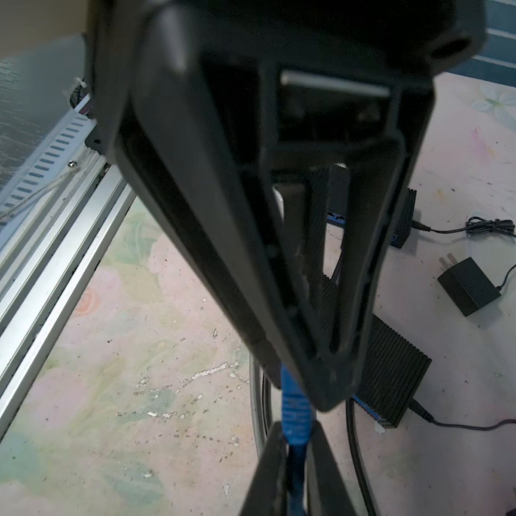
Input: Relative to the gripper, where exactly is the boot: left/right, above/below, ahead/behind, in centimetres?
Output: 0.2 centimetres to the right, 1.6 centimetres up, 0.3 centimetres back
Input: Estimate the distance from the fingertips to the switch. Report lengths in centimetres.
Output: 18.6 centimetres
Input: How far in the gripper's pointing direction does the power adapter lie beyond the fingertips, in centimetres?
Output: 20.2 centimetres
Input: Tell me whether the aluminium rail sits left of the fingers.
Output: Yes
Input: How far must the arm move sideways so the gripper is aligned with the power adapter, in centimetres?
Output: 19.1 centimetres to the right
Input: Where along the depth axis is the aluminium rail, counting from the camera, in centimetres?
Output: 30.0 centimetres
